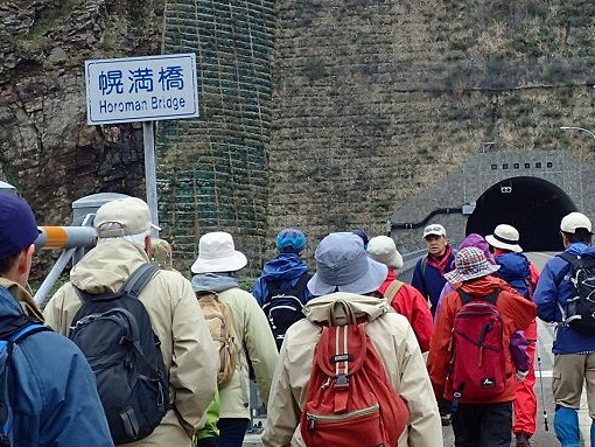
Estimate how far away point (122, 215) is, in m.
5.205
